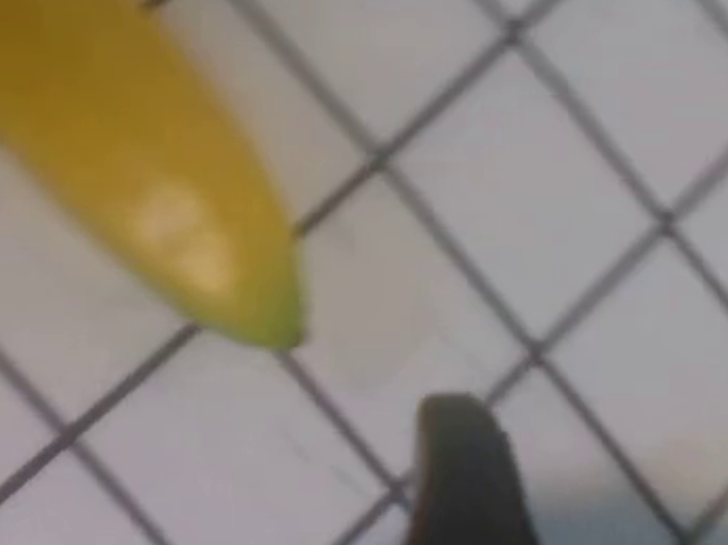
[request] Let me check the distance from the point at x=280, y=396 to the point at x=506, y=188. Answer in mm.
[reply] Straight line: 61 mm.
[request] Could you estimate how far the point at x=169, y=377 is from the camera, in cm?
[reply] The point at x=169, y=377 sits about 22.8 cm away.
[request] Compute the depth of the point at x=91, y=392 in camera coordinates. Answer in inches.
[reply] 8.8 in or so.
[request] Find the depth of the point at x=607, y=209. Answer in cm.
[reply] 25.9 cm.
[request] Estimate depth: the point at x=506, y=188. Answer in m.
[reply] 0.252 m.
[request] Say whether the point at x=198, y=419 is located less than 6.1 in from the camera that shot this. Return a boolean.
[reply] false
